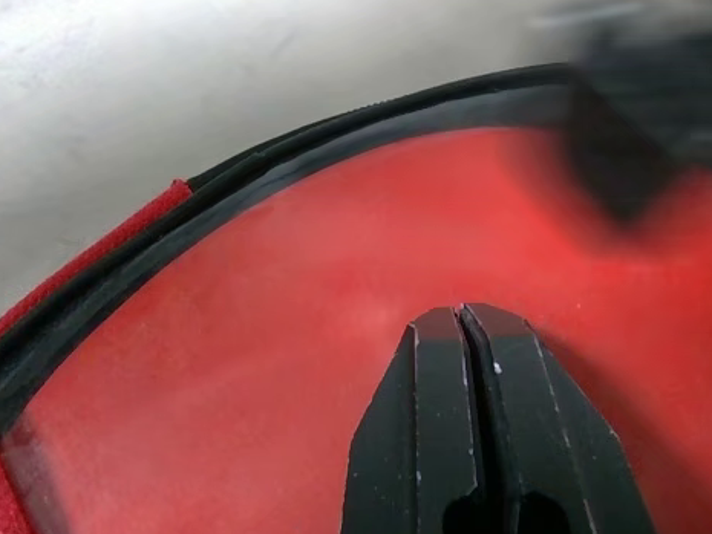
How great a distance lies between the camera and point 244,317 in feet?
0.36

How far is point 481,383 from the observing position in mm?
77

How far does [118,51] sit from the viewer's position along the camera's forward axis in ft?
0.54

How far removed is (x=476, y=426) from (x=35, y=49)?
0.16 meters

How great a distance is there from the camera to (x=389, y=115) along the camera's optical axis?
129mm

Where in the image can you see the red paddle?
(366,398)

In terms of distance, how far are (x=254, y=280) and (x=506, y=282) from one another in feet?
0.15

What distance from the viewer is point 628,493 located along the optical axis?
6.1 centimetres

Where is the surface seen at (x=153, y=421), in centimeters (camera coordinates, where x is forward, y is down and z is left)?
(10.3, 2.6, 3.3)

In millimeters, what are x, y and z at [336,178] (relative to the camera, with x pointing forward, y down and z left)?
(123, -18, 4)

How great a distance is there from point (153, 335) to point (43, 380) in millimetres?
19

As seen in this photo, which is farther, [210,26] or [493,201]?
[210,26]

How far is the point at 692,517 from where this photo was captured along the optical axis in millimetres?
88

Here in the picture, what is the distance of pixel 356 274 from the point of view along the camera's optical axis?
113 mm

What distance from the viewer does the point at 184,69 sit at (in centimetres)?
16.0

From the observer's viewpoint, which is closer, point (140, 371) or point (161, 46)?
point (140, 371)

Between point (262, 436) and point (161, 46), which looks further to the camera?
point (161, 46)

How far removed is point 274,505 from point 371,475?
3.7cm
